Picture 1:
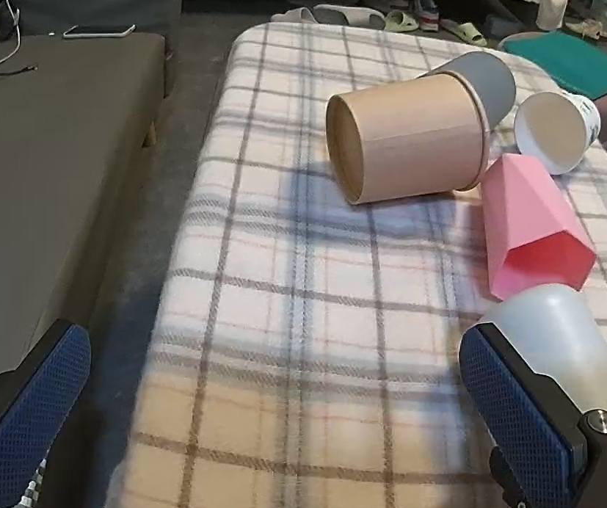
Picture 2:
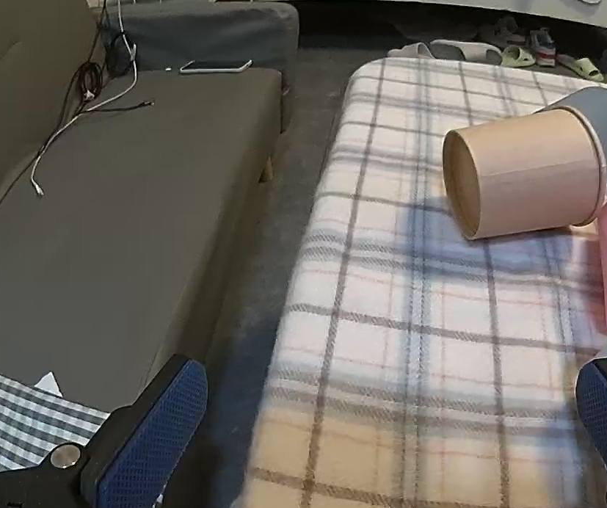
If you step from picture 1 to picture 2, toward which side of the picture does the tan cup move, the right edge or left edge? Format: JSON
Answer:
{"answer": "right edge"}
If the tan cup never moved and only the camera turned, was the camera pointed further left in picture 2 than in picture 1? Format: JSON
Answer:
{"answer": "yes"}
